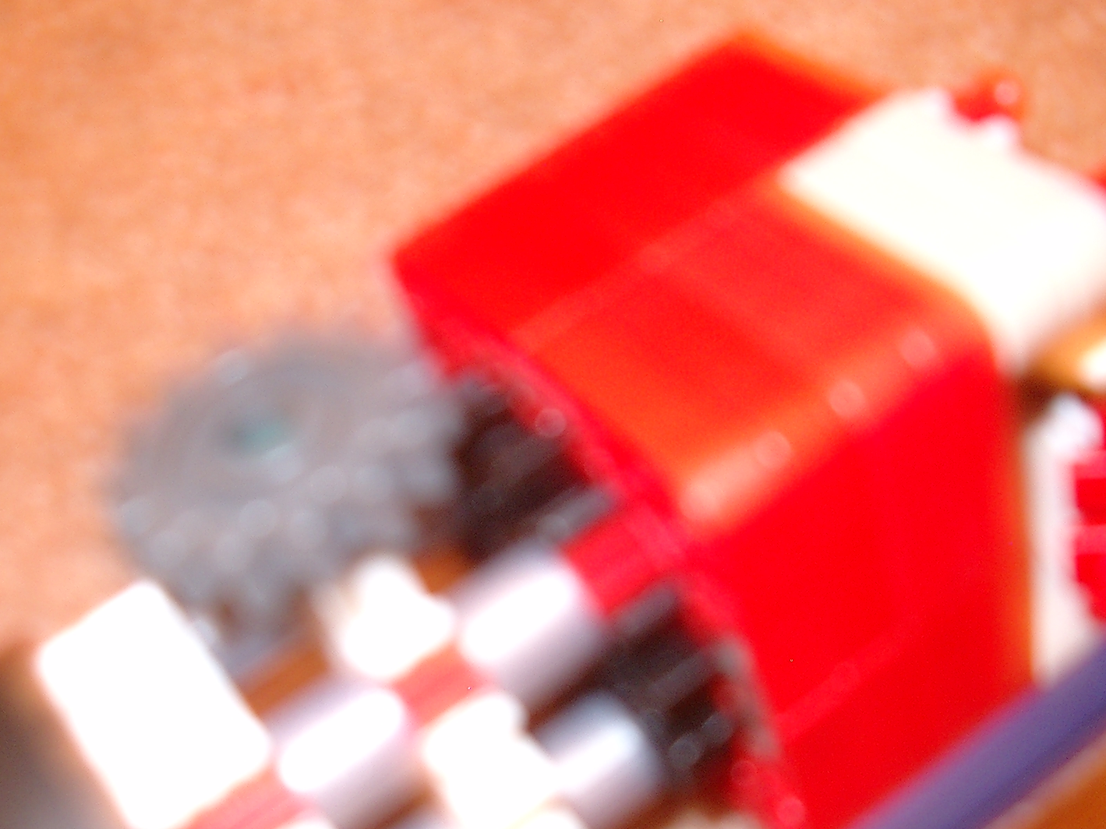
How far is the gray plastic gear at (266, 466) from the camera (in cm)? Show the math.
Edge pixels: (113, 482), (457, 482)
True size ≈ 2.8 cm
Size in pixels = 457 − 113 = 344 px
Focal length ≈ 1710 px
Depth = focal length × true size / size in pixels = 1710 × 2.8 / 344 = 13.9 cm
